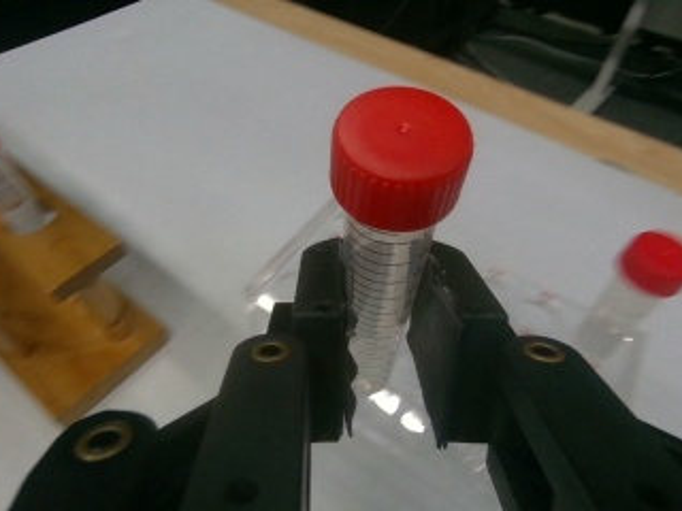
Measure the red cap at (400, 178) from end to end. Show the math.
Real size ~ 2.1 cm
Edges: (397, 231), (406, 88)
Apparent size = sqrt((406 - 397)**2 + (231 - 88)**2) = 143 px
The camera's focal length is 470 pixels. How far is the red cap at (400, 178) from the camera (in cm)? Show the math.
Depth = focal length * real size / apparent size = 470 * 2.1 / 143 = 6.9 cm
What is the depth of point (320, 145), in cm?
38.6
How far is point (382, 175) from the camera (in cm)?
6.1
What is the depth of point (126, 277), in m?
0.294
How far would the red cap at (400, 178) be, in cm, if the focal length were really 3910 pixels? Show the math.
Depth = focal length * real size / apparent size = 3910 * 2.1 / 143 = 57.4 cm
